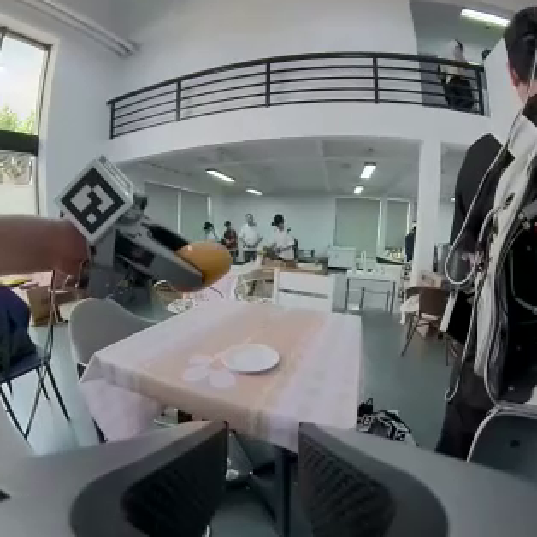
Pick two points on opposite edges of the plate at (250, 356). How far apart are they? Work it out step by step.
Physical size ≈ 16.3 cm
Opposite edges: (219, 359), (281, 359)
Size in the image = 281 − 219 = 62 px
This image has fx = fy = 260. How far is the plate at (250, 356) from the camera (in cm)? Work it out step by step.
Distance = focal length × physical size / size in the image = 260 × 16.3 / 62 = 68.4 cm
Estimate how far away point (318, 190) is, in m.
5.57
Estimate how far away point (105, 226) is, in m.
0.24
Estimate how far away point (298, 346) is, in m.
0.77
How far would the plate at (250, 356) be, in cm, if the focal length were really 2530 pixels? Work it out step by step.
Distance = focal length × physical size / size in the image = 2530 × 16.3 / 62 = 665.1 cm
